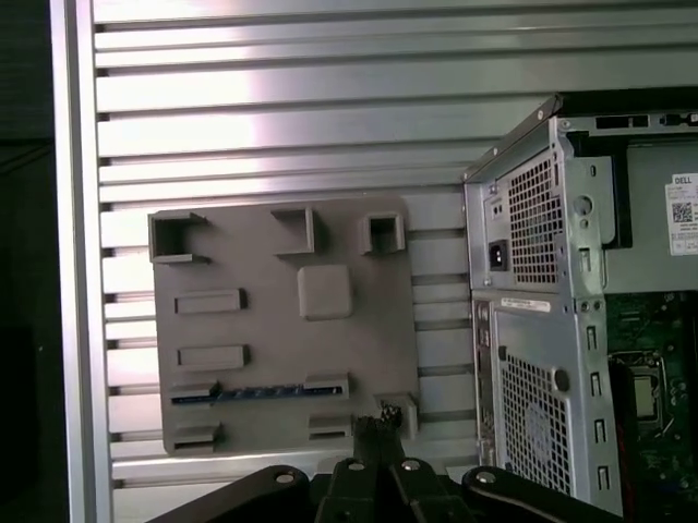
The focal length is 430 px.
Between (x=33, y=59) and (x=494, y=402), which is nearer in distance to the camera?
(x=494, y=402)

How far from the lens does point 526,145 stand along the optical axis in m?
0.260

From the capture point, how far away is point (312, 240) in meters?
0.330

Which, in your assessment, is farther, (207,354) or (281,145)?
(281,145)

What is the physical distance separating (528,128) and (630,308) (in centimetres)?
21.5

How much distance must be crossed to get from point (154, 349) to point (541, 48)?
43.4 centimetres

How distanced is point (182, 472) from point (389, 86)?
380 mm

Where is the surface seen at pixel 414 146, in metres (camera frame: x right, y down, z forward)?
(0.060, -0.107, 0.381)

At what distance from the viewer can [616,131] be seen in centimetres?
21.4

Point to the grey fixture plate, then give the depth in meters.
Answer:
(274, 347), 0.365 meters

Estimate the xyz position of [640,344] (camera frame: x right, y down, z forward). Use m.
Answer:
(0.248, 0.066, 0.362)

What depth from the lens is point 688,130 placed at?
215 mm

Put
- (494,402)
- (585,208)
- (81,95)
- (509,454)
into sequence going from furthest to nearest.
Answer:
(81,95) → (494,402) → (509,454) → (585,208)

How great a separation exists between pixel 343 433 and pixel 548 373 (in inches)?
6.92

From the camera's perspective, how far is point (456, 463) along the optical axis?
37.1 cm

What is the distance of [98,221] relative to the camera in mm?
374

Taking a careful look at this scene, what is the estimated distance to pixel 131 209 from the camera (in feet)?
1.233

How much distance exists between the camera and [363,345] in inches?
14.49
